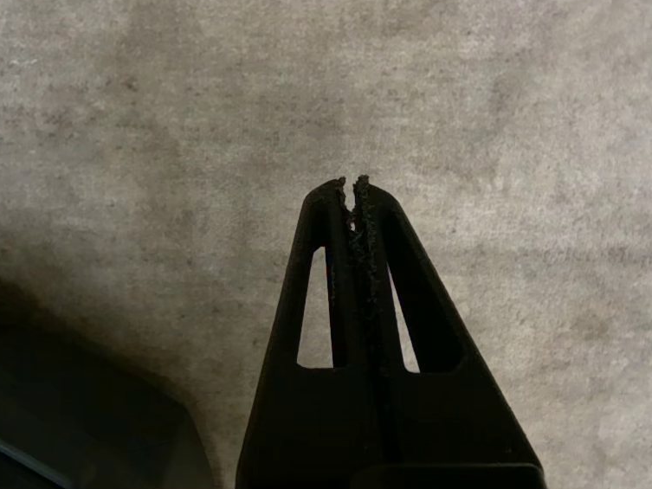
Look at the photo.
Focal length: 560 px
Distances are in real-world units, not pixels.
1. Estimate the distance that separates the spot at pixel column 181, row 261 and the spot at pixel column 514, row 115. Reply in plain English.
Around 11.5 in.
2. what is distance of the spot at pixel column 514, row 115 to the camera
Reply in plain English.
It's roughly 17.4 in from the lens.
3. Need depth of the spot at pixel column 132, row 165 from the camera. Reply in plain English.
Roughly 17.3 in from the viewpoint.
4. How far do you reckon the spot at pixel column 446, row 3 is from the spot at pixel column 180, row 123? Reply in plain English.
It comes to 8.6 in.
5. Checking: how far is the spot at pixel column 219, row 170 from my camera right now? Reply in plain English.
I'd estimate 17.6 in.
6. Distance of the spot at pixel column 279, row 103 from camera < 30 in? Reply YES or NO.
YES
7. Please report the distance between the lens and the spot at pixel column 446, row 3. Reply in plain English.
16.1 in, roughly.
